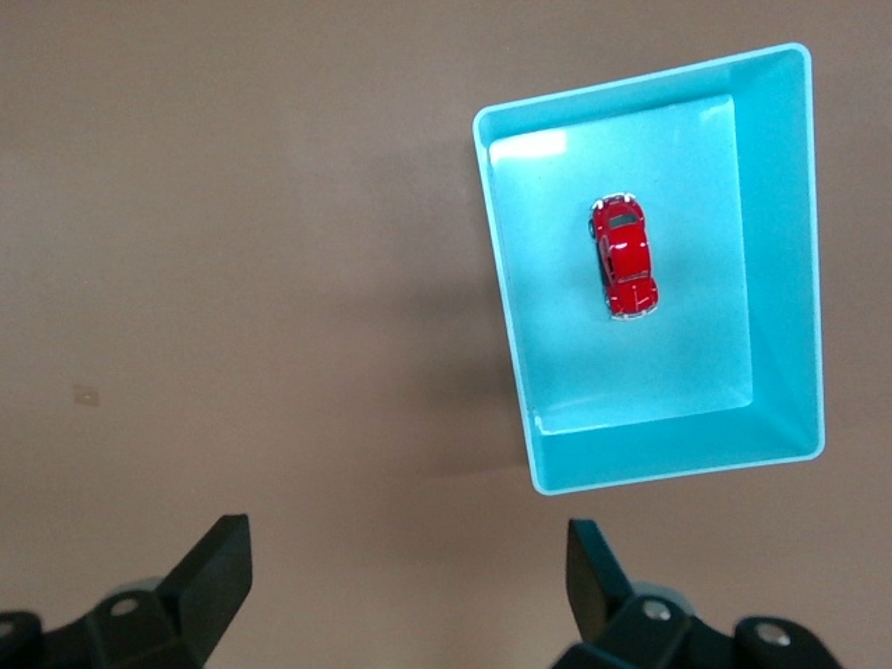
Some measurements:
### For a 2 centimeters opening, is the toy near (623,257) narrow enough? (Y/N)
N

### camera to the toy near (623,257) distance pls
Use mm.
Approximately 473 millimeters

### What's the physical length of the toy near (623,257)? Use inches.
Approximately 4.4 inches

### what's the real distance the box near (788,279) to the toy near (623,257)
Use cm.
Approximately 13.3 centimeters

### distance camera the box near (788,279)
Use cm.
Approximately 44.3 centimeters

